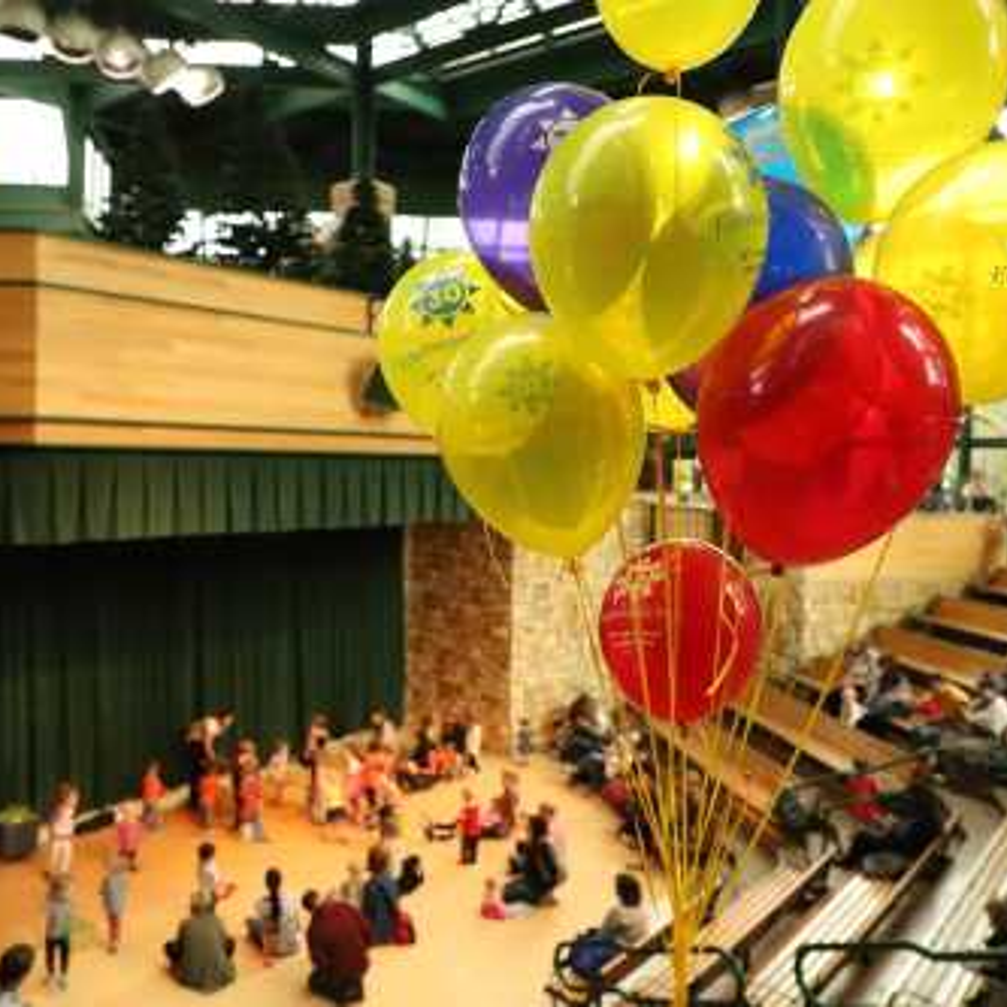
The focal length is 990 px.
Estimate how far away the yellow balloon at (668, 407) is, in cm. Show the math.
Endpoints: (644, 414), (695, 414)
Physical span ≈ 18.4 cm
Span in the image = 695 − 644 = 51 px
Depth = focal length × physical span ÷ span in the image = 990 × 18.4 ÷ 51 = 357.2 cm
